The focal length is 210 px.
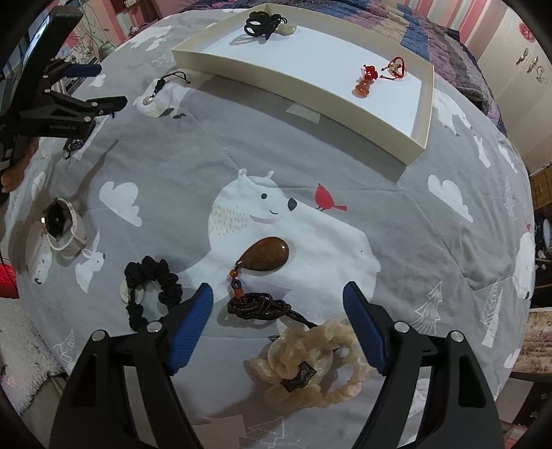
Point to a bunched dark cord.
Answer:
(257,306)

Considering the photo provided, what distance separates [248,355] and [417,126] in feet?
0.96

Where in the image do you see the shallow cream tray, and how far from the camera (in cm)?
(423, 114), 18.9 cm

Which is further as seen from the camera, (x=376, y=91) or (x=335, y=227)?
(x=376, y=91)

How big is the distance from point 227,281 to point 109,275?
0.12 metres

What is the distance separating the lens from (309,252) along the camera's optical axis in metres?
0.16

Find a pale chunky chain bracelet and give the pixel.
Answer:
(307, 363)

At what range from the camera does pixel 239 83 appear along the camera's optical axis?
20.6 centimetres

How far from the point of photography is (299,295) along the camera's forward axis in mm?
154

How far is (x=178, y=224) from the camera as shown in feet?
0.54

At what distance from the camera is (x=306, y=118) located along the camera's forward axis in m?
0.19

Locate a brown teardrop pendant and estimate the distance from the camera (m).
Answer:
(267,256), 0.153 m

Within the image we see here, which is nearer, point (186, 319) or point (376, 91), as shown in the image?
point (186, 319)

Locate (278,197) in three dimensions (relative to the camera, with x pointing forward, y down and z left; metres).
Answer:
(0.171, -0.024, -0.002)

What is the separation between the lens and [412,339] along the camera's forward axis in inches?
2.43

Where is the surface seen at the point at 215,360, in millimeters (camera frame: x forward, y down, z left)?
(140, 105, 48)

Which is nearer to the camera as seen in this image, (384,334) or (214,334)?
(384,334)

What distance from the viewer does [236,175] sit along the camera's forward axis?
176 millimetres

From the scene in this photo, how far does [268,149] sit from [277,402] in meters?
0.21

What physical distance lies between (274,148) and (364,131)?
9.1cm

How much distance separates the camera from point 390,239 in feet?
0.54
